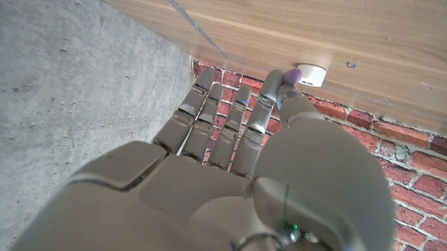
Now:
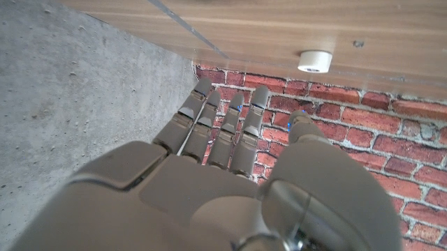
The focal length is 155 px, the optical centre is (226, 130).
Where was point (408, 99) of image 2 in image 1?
[388, 121]
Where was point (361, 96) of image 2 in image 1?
[347, 113]
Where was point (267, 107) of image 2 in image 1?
hidden
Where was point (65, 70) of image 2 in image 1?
[55, 45]
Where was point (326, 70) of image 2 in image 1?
[319, 85]
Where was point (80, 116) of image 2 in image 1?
[67, 96]
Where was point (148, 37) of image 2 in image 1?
[148, 25]
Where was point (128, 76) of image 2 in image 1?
[123, 61]
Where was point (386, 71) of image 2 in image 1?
[372, 93]
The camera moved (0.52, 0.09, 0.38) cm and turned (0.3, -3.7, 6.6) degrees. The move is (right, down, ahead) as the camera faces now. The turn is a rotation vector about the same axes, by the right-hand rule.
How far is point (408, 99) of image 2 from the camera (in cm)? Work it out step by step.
In image 1: (388, 121)
Lens distortion: small
With the camera's turn undone = (388, 121) rotated by (-0.3, 3.7, -6.6) degrees = (408, 101)
Shift in y = 101 - 99 = 2 px, too small to triangulate
Estimated depth ≈ 56.0 cm
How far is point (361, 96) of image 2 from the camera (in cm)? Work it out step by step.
In image 1: (347, 113)
Lens distortion: small
With the camera's turn undone = (347, 113) rotated by (-0.3, 3.7, -6.6) degrees = (361, 98)
Shift in y = 98 - 96 = 2 px, too small to triangulate
Estimated depth ≈ 60.5 cm
